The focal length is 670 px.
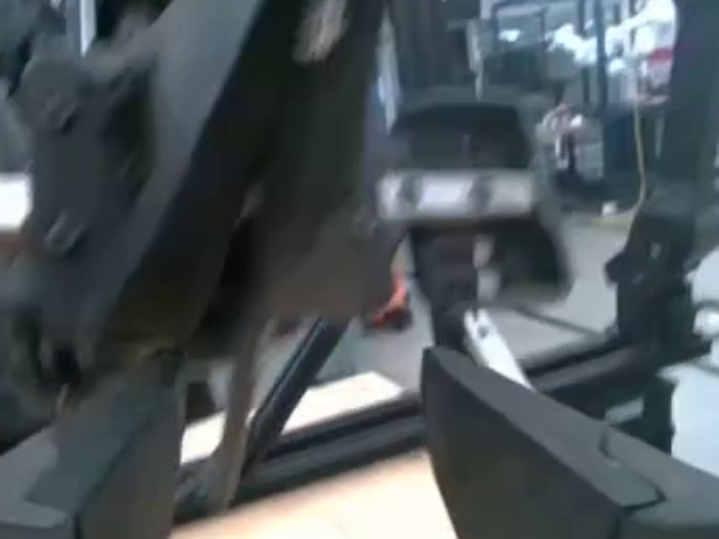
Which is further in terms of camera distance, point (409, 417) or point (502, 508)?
point (409, 417)

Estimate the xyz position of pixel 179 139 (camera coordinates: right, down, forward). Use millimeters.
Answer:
(-26, -19, 95)

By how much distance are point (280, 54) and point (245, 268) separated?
0.04 meters

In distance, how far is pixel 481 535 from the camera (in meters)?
0.09

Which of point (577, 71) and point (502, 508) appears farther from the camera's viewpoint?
point (577, 71)

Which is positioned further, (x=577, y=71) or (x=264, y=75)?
(x=577, y=71)

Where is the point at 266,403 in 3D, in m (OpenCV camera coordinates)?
(-0.076, 0.106, 0.529)

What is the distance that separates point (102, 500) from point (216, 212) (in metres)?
0.05

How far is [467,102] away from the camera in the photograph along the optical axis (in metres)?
0.19

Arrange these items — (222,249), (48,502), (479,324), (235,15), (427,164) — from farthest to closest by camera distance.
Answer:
(479,324) → (427,164) → (222,249) → (235,15) → (48,502)

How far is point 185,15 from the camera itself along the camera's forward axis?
3.64 inches

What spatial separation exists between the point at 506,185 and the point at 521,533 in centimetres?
10.9

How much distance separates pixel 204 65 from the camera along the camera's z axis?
0.09 m

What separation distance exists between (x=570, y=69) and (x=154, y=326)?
5090 millimetres

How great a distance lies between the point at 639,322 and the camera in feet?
2.37

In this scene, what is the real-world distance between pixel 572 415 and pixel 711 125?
66.1 centimetres

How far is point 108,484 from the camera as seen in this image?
0.206 ft

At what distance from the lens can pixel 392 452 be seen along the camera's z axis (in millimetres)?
583

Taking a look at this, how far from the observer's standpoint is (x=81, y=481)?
2.39 inches

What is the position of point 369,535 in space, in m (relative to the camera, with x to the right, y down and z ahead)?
(0.005, 0.188, 0.480)

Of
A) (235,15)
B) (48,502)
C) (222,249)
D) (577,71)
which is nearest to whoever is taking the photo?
(48,502)

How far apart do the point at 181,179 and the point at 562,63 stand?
5101mm

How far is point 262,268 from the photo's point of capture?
114mm
